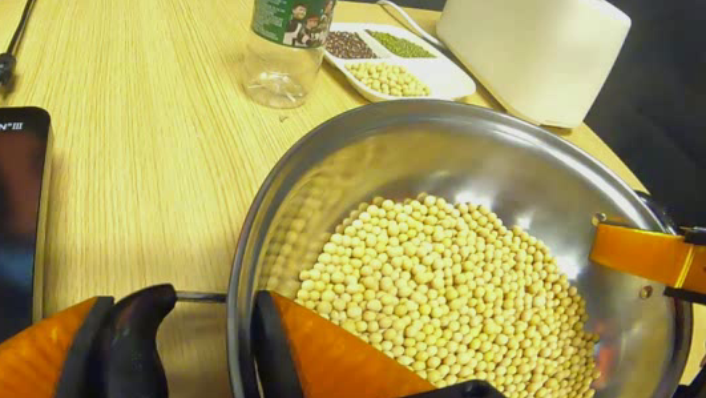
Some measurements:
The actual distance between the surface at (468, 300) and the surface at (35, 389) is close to twenty-one centimetres.
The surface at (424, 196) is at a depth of twenty-seven centimetres.
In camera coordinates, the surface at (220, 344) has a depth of nineteen centimetres.
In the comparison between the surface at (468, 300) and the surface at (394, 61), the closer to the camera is the surface at (468, 300).
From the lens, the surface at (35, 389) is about seven centimetres away.
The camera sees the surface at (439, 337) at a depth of twenty-one centimetres.
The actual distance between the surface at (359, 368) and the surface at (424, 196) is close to seventeen centimetres.
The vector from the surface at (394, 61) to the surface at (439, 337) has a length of thirty centimetres.
